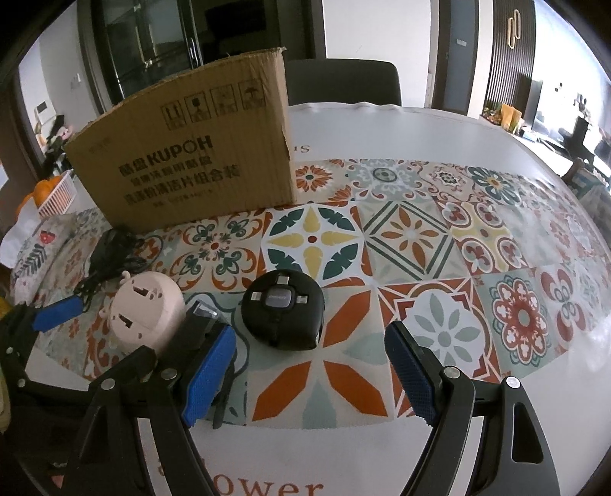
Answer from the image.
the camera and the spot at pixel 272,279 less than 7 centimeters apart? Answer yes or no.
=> no
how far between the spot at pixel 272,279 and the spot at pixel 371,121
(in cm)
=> Looks like 39.1 centimeters.
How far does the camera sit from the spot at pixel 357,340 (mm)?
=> Its depth is about 149 millimeters.
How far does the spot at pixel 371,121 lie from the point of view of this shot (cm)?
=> 38.2 centimeters.
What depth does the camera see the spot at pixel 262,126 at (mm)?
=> The camera is 159 millimeters from the spot at pixel 262,126.
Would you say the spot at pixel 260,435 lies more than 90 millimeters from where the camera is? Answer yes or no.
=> yes
